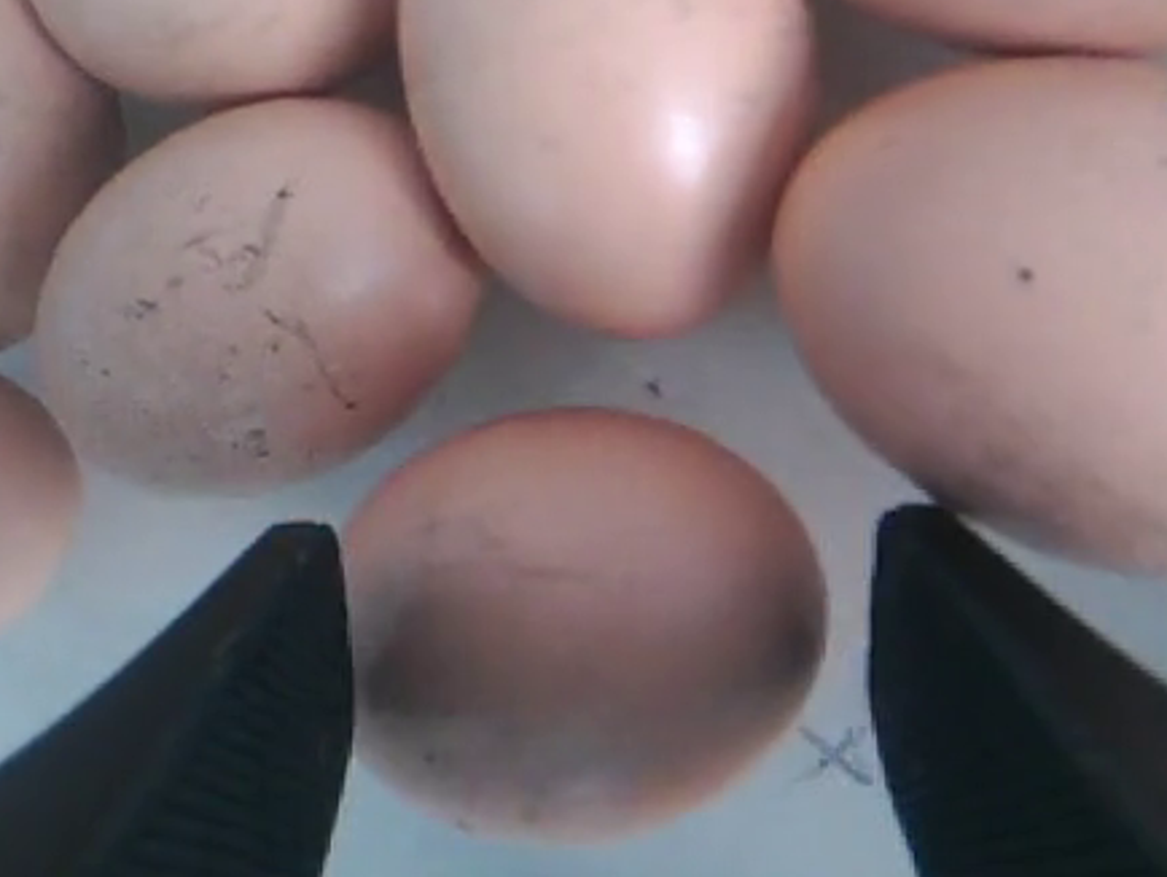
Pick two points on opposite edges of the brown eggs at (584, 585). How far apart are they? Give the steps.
Real size ≈ 3.7 cm
Edges: (570, 411), (606, 834)
Apparent size = √((606 − 570)² + (834 − 411)²) = 425 px
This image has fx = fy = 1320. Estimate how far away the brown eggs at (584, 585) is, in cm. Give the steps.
Depth = focal length × real size ÷ apparent size = 1320 × 3.7 ÷ 425 = 11.5 cm
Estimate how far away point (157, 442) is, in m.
0.136
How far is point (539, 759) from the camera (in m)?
0.112
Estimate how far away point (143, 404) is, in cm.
13.4
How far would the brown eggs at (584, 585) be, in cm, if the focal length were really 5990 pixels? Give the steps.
Depth = focal length × real size ÷ apparent size = 5990 × 3.7 ÷ 425 = 52.1 cm
